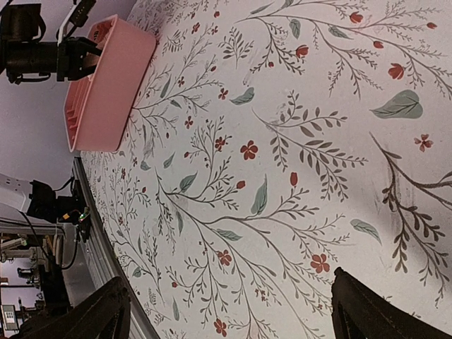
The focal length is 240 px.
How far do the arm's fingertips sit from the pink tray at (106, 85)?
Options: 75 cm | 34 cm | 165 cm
34 cm
